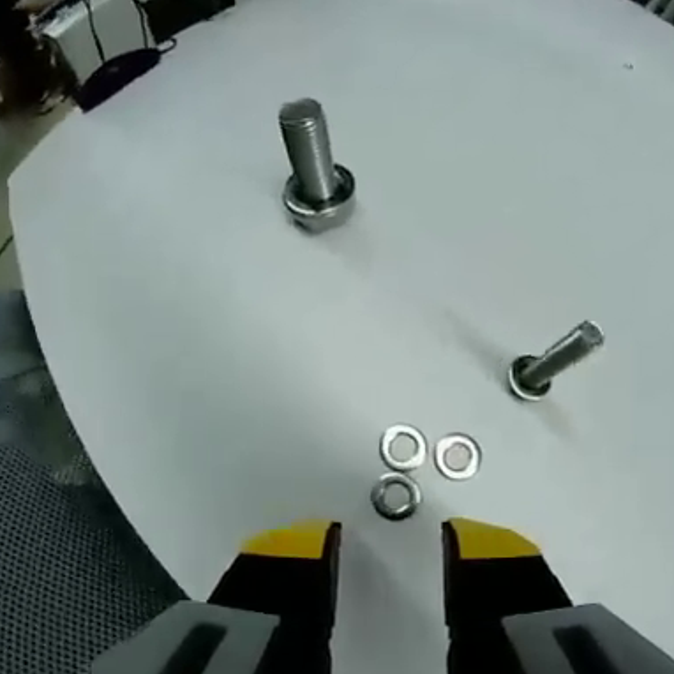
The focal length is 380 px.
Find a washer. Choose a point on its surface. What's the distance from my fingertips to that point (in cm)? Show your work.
Where the fingertips would meet: pixel (405, 512), depth: about 12.8 cm
Washer: pixel (456, 440), depth: about 15.0 cm
Ahead = object depth - fingertip depth = 15.0 - 12.8 = 2.2 cm
Right of the fingertips: about 2.2 cm
Down from the fingertips: about -2.2 cm
Distance = sqrt(ahead^2 + right^2 + down^2) = sqrt(2.2^2 + 2.2^2 + (-2.2)^2) = 3.8 cm
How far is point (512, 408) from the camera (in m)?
0.154
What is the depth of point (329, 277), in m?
0.175
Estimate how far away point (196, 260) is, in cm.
18.2
